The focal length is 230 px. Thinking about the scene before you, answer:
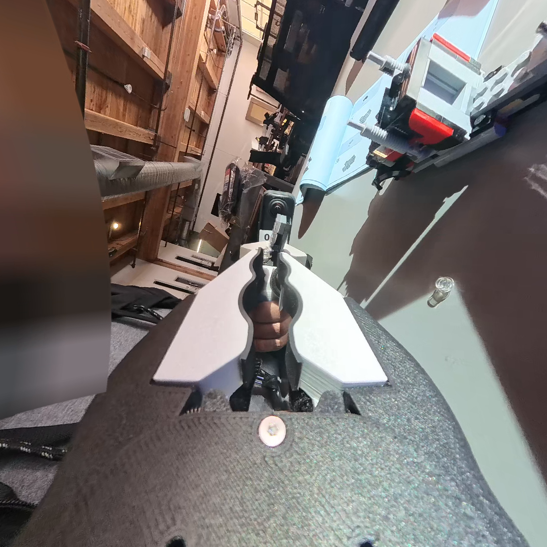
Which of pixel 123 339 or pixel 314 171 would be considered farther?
pixel 314 171

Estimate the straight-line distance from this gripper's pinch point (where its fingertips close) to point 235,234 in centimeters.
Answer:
181.4

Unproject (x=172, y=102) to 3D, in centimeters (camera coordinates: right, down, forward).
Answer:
(-215.8, -365.1, 488.9)

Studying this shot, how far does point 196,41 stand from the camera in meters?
4.505

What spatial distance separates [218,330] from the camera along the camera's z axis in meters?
0.079

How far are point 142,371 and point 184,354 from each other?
1.2 centimetres

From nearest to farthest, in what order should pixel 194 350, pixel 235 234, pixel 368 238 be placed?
pixel 194 350 < pixel 368 238 < pixel 235 234

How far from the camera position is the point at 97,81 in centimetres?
334.5

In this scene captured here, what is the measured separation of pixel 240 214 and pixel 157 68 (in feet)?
14.598

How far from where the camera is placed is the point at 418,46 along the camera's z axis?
0.111 m

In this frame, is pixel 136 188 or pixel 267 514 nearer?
pixel 267 514

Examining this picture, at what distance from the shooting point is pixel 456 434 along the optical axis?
2.15 inches

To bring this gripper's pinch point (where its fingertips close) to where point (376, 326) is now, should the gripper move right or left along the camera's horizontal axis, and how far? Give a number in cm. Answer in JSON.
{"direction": "right", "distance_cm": 3.9}

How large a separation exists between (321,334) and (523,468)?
0.079 m

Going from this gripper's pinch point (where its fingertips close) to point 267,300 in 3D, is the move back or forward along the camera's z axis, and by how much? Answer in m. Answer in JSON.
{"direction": "forward", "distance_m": 0.094}

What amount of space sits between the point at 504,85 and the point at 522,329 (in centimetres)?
10.9

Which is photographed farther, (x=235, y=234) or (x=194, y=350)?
(x=235, y=234)

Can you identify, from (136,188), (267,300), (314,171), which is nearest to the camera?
(267,300)

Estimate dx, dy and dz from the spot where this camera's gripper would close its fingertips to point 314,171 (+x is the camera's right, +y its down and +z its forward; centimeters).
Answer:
(6.0, -13.2, 17.8)

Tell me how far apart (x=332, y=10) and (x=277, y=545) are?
4.873ft

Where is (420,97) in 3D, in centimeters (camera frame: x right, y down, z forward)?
(7.1, -8.5, 11.0)

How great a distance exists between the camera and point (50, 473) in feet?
0.507

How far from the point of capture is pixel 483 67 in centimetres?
13.9

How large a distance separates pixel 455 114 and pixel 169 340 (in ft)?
0.546

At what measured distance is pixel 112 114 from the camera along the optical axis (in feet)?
12.714

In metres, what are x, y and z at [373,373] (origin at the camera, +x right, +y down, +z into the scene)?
(0.029, 0.029, 0.067)

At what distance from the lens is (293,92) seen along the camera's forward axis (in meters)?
1.235
